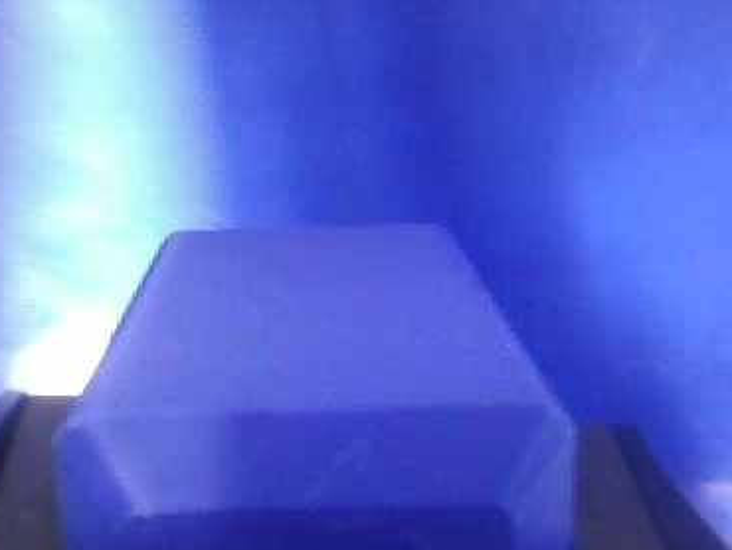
Quick one: the spot at pixel <501, 485> nearer the lens than the spot at pixel <505, 72>? Return a boolean. true
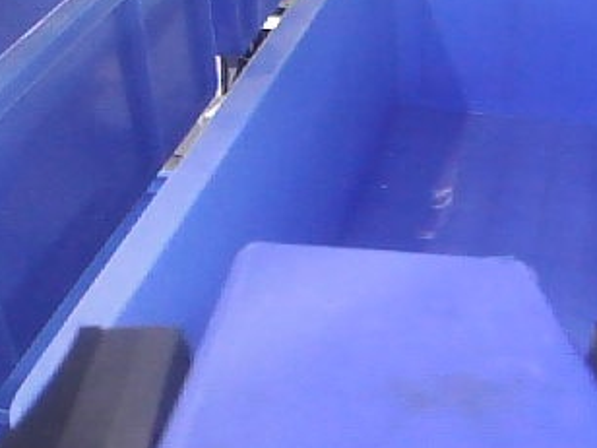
Quick one: the spot at pixel <241, 402> nearer the lens than the spot at pixel <320, 191>? Return a boolean. true
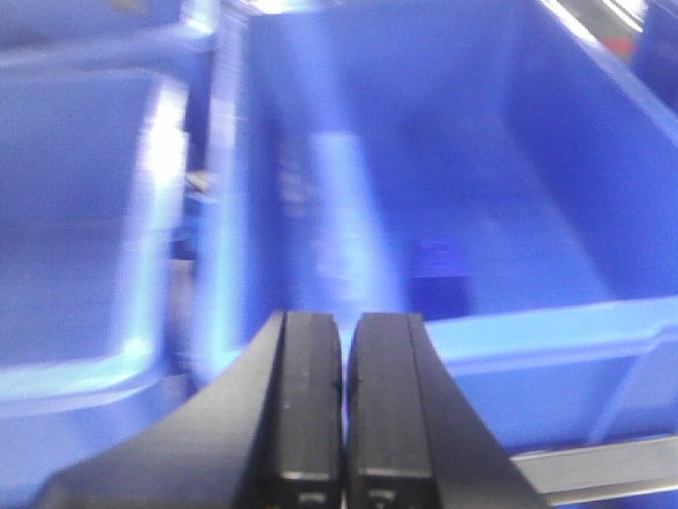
Quick one: the spot at pixel <372, 97> nearer the lens than the spot at pixel <119, 191>? Return a boolean. false
